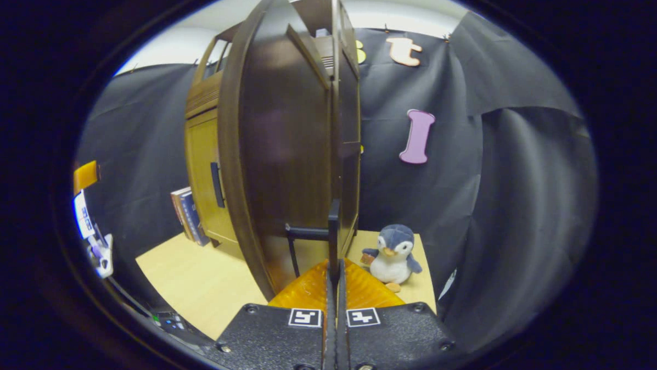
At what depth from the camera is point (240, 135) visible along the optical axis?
8.6 centimetres

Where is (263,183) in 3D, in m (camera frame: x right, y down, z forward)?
(-0.045, -0.002, 0.115)

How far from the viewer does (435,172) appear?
0.71 m

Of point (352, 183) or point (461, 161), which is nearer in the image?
point (352, 183)

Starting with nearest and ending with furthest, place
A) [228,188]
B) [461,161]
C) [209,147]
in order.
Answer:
[228,188], [209,147], [461,161]

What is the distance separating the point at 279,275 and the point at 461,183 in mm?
873

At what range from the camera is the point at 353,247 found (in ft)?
2.02

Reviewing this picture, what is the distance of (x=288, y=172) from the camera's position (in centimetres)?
15.5

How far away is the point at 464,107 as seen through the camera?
1.938 ft

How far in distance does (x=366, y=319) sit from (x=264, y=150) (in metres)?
0.13

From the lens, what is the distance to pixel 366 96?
694mm

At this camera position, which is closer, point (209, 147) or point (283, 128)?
point (283, 128)

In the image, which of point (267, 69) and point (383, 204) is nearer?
point (267, 69)

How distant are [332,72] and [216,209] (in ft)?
1.83

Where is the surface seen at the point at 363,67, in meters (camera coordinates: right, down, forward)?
(0.162, -0.659, 0.661)

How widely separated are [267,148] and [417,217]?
2.780 feet

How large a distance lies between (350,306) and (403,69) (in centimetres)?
97.2

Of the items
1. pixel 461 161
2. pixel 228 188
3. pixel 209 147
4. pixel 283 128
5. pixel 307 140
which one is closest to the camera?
pixel 228 188

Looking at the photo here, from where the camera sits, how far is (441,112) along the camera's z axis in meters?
0.64

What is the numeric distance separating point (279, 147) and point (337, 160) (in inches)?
7.78

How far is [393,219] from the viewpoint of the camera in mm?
814

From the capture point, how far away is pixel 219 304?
315 millimetres

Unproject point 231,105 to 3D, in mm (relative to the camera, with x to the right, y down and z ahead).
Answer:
(-54, -51, 78)
